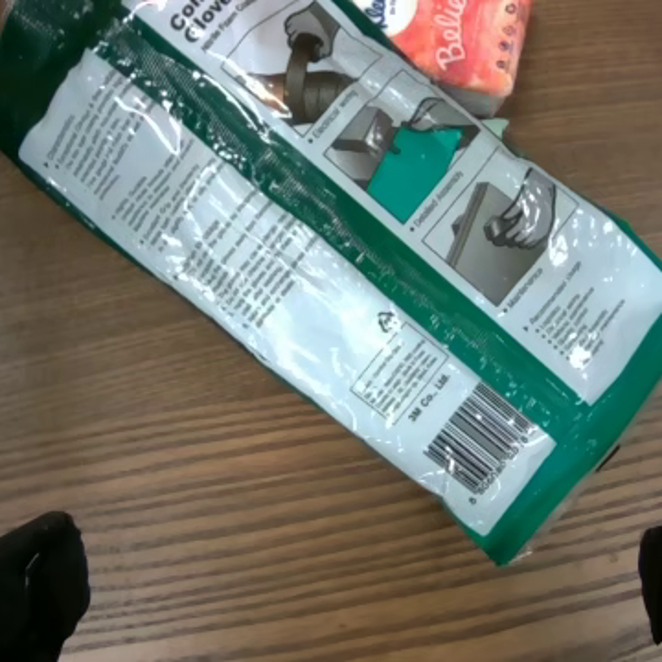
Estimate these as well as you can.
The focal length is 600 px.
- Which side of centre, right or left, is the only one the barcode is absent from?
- Left.
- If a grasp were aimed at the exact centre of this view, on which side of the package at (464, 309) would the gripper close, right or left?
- Left.
